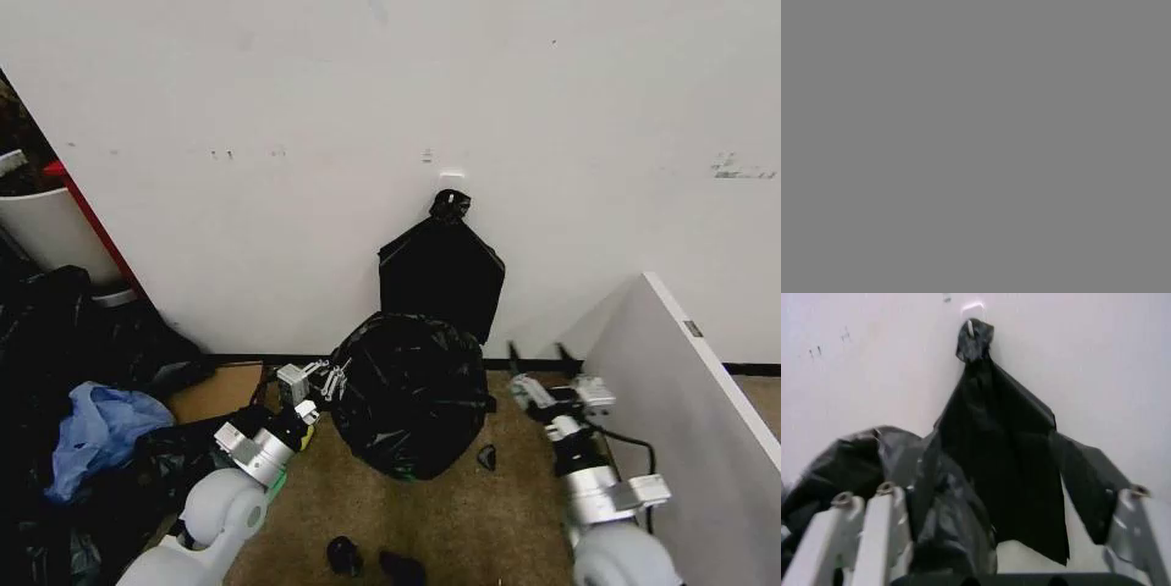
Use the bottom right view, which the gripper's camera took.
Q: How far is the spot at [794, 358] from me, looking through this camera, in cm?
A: About 55.2 centimeters
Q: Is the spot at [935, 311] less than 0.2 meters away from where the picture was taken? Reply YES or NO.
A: NO
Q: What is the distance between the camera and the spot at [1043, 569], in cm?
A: About 51.2 centimeters
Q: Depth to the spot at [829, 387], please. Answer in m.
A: About 0.549 meters
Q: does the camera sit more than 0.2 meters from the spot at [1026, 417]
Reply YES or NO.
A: YES
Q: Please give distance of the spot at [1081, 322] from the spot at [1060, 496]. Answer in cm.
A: About 25.2 centimeters
